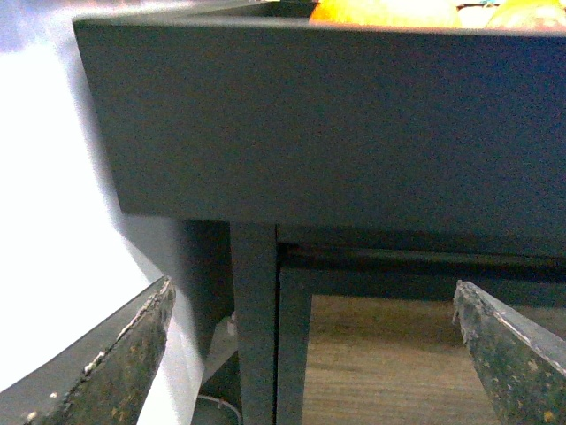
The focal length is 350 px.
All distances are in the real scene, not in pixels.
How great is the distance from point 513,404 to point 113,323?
0.294 feet

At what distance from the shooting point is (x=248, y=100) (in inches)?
6.15

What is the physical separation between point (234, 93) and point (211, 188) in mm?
49

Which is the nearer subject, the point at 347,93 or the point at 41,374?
the point at 41,374

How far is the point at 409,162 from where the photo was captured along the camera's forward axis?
0.168 meters

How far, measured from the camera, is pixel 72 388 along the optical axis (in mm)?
60

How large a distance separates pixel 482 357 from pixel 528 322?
15 mm

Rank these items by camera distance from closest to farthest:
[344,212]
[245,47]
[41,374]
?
[41,374]
[245,47]
[344,212]

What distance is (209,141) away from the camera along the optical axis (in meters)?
0.167

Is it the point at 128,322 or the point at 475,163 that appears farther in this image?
the point at 475,163

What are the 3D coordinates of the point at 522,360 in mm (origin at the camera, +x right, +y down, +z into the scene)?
(51, 31, 75)

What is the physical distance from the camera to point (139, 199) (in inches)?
7.36

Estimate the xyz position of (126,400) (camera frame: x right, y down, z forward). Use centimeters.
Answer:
(-3.4, 4.1, 7.7)

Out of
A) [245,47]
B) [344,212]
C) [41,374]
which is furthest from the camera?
[344,212]

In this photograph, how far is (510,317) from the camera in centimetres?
8.0

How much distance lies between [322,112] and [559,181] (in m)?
0.120

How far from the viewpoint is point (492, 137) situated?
0.160 m

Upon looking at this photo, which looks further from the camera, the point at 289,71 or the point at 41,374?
the point at 289,71

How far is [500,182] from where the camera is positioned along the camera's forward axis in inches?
6.75

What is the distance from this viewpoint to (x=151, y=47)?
147 millimetres

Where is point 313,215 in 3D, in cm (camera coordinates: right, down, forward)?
(1.6, 0.0, 18.6)

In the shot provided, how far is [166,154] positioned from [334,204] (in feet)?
0.287

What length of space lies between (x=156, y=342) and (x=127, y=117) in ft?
0.380
